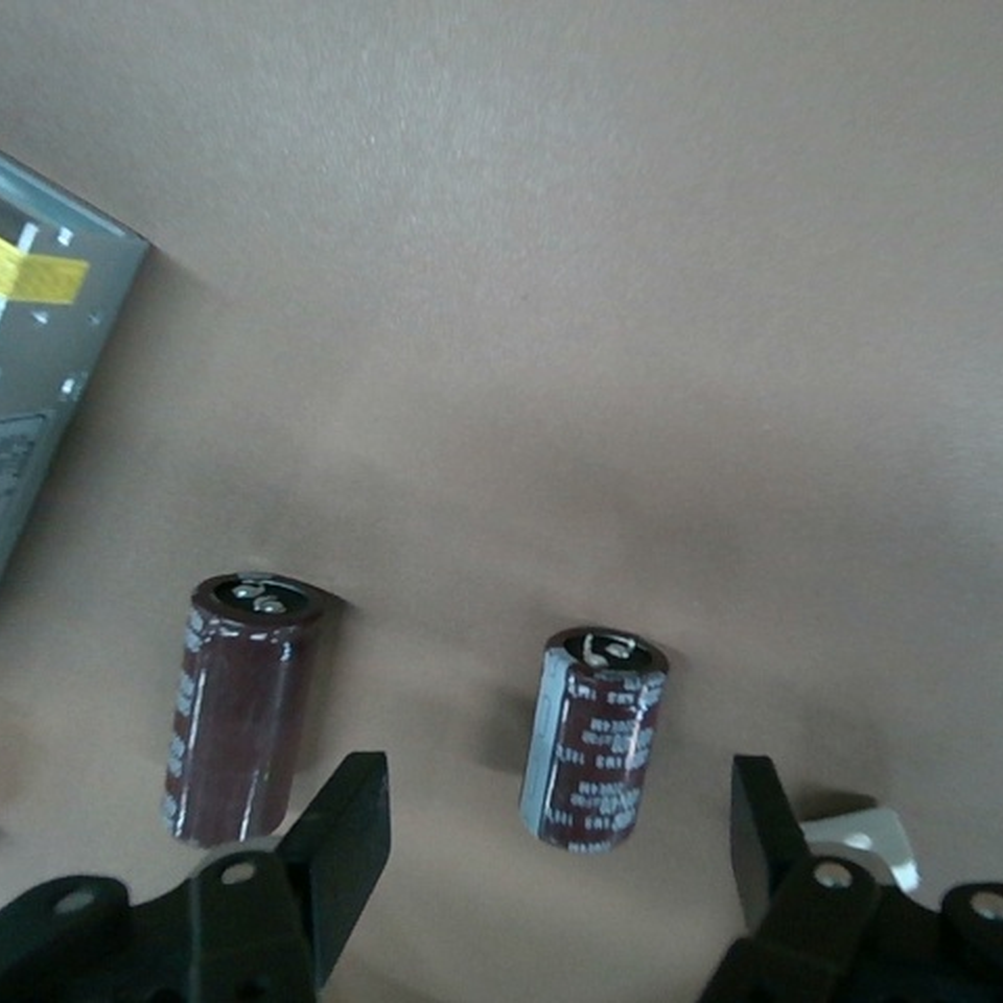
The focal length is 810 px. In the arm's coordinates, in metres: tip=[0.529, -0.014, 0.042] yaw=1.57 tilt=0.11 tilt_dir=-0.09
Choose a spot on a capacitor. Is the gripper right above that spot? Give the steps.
Capacitor: at (596, 736)
Going straight down, the gripper lands at: (565, 757)
Gap right in the picture: about 0.007 m
Gap up in the picture: about 0.005 m
Picture right, in the arm's axes = (cos(yaw), sin(yaw)) = (cos(1.57), sin(1.57)) = (0.001, 1.000)
Picture up, in the arm's axes = (-sin(yaw), cos(yaw)) = (-1.000, 0.001)
Move = gap right * picture right + gap up * picture up = 0.007 * (0.001, 1.000) + 0.005 * (-1.000, 0.001) = (-0.005, 0.007) m
Target = tip + move = (0.529, -0.014) + (-0.005, 0.007) = (0.524, -0.007) m
Distance to move = sqrt((-0.005)^2 + 0.007^2) = 0.009 m
Lined up (within 0.02 m)? 0.009 < 0.02, so yes
